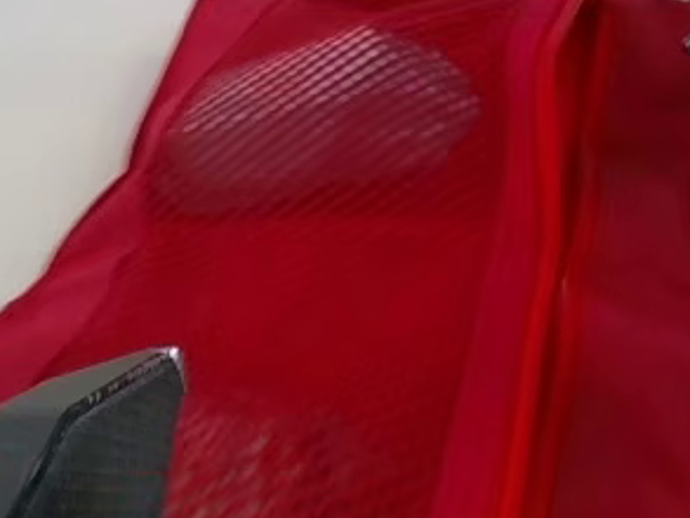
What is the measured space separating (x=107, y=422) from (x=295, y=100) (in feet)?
0.630

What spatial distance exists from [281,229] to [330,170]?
2.1 centimetres

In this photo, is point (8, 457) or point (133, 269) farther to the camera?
point (133, 269)

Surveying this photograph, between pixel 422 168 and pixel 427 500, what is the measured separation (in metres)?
0.096

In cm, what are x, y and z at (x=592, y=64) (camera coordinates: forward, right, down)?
(25.9, 7.1, -5.5)

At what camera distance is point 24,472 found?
0.232 ft

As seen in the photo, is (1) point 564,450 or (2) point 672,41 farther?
(2) point 672,41

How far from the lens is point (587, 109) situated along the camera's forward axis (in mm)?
249

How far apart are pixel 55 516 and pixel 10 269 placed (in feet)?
0.680

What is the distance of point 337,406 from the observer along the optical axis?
195mm

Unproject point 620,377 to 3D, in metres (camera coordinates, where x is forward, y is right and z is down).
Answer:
(0.188, 0.058, 0.025)

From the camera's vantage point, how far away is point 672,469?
0.174 meters

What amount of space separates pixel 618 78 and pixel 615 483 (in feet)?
0.432

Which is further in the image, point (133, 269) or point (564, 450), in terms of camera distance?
point (133, 269)

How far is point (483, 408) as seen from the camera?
0.185 meters

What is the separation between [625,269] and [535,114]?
0.169 feet

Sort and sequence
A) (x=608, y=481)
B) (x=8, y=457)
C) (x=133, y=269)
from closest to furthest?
(x=8, y=457)
(x=608, y=481)
(x=133, y=269)

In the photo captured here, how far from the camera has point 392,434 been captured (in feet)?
0.614

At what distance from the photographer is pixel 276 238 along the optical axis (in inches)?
9.36

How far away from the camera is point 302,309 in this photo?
0.219 m

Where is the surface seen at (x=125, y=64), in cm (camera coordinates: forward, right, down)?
(33.8, -7.7, -6.9)

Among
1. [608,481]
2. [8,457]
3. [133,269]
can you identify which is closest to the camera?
[8,457]

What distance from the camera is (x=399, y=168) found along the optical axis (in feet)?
0.791
